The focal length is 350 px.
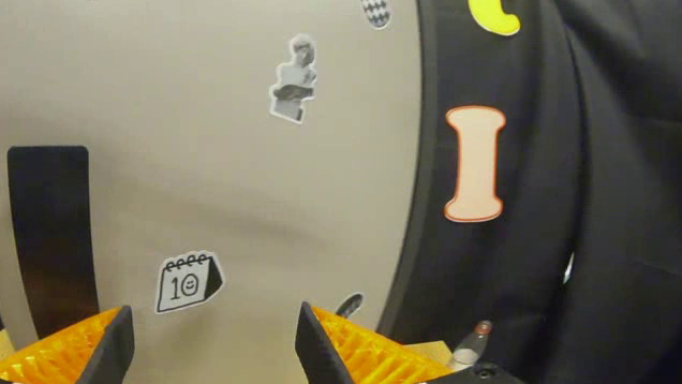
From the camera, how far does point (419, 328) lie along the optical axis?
830 millimetres

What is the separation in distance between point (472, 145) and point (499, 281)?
0.397 m

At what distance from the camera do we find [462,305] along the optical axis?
82.8 cm

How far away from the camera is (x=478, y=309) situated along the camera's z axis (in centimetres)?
83.6

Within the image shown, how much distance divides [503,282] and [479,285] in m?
0.072

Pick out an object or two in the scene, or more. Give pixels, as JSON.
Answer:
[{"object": "calendar sticker", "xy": [187, 283]}, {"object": "shoe cabinet door", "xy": [215, 161]}]

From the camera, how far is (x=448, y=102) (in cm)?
70.7

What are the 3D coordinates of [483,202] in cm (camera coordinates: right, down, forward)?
(33.3, 2.9, 76.8)

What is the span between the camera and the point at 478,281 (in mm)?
816

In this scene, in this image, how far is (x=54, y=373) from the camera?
0.067m

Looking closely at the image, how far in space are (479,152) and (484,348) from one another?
46.4cm

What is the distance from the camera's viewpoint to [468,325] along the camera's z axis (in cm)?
84.6

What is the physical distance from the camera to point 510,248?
801 mm

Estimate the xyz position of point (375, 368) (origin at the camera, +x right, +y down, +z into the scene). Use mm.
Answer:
(17, 67, 105)

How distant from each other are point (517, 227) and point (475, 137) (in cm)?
27.6
